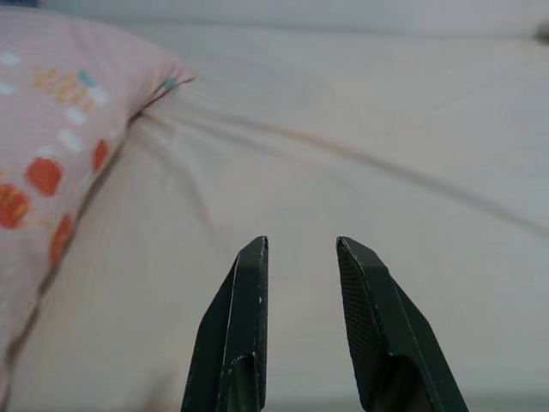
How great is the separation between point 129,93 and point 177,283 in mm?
266

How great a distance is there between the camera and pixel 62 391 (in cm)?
23.4

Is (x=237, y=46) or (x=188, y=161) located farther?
(x=237, y=46)

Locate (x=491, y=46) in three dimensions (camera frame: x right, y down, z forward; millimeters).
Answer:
(520, -373, 838)

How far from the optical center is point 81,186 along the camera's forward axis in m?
0.313

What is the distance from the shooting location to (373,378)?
73mm

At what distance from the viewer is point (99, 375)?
24.0cm

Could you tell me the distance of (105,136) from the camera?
0.363 m

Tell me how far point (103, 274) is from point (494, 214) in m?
0.387

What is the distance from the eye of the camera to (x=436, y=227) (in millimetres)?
350

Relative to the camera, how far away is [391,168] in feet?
1.380

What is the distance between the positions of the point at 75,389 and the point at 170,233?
14.1 cm

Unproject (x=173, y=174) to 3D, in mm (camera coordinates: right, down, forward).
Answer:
(-114, -31, 399)

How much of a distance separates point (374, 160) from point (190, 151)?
0.227m

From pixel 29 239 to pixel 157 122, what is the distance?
0.278m

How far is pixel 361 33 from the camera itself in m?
0.869

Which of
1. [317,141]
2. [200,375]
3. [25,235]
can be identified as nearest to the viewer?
[200,375]

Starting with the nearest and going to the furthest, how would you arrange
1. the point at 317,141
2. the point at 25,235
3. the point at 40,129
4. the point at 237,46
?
1. the point at 25,235
2. the point at 40,129
3. the point at 317,141
4. the point at 237,46

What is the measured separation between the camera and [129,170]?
0.404 meters

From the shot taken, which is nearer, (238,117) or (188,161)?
(188,161)

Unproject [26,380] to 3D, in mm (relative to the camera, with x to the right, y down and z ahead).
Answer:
(-167, 120, 236)

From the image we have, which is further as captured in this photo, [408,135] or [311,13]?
[311,13]

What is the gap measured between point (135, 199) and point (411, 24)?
2.769ft
